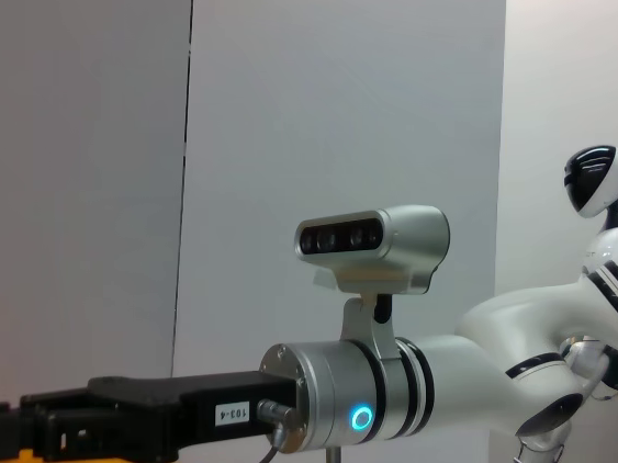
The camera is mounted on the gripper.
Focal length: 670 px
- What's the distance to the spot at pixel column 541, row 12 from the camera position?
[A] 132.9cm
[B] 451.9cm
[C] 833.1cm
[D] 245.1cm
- [D] 245.1cm
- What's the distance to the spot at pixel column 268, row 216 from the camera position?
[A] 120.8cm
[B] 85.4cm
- [B] 85.4cm
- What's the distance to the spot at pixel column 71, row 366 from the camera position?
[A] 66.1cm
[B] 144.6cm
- [A] 66.1cm
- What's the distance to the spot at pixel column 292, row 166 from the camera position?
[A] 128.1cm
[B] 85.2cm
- [B] 85.2cm
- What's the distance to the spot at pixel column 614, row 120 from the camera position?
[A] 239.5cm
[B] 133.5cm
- [A] 239.5cm
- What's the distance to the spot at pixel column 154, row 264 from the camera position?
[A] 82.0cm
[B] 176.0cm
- [A] 82.0cm
